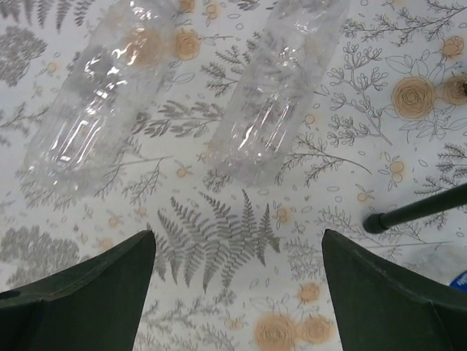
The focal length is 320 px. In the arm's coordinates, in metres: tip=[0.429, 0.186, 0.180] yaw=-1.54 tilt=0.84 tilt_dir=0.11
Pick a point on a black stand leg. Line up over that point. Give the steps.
Black stand leg: pixel (435, 207)
Going straight down, the gripper lands at: (256, 211)
Gap right in the picture ≈ 0.127 m
Gap up in the picture ≈ 0.010 m
Picture right, in the arm's axes = (cos(yaw), sin(yaw)) = (cos(-1.54), sin(-1.54)) = (0.031, -1.000)
Picture up, in the arm's axes = (-sin(yaw), cos(yaw)) = (1.000, 0.031)
Move = gap right × picture right + gap up × picture up = 0.127 × (0.031, -1.000) + 0.010 × (1.000, 0.031) = (0.014, -0.127) m
Goal = tip + move = (0.429, 0.186) + (0.014, -0.127) = (0.443, 0.059) m
Distance to move = √(0.014² + (-0.127)²) = 0.128 m
Lined up already (within 0.02 m)? 0.128 ≥ 0.02, so no
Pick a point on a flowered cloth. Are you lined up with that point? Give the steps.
Flowered cloth: pixel (225, 325)
Going straight down, the gripper lands at: (256, 211)
Gap right in the picture ≈ -0.033 m
Gap up in the picture ≈ -0.117 m
Picture right, in the arm's axes = (cos(yaw), sin(yaw)) = (cos(-1.54), sin(-1.54)) = (0.031, -1.000)
Picture up, in the arm's axes = (-sin(yaw), cos(yaw)) = (1.000, 0.031)
Move = gap right × picture right + gap up × picture up = -0.033 × (0.031, -1.000) + (-0.117) × (1.000, 0.031) = (-0.118, 0.029) m
Goal = tip + move = (0.429, 0.186) + (-0.118, 0.029) = (0.311, 0.215) m
Distance to move = √((-0.118)² + 0.029²) = 0.122 m
Lined up (within 0.02 m)? 0.122 ≥ 0.02, so no
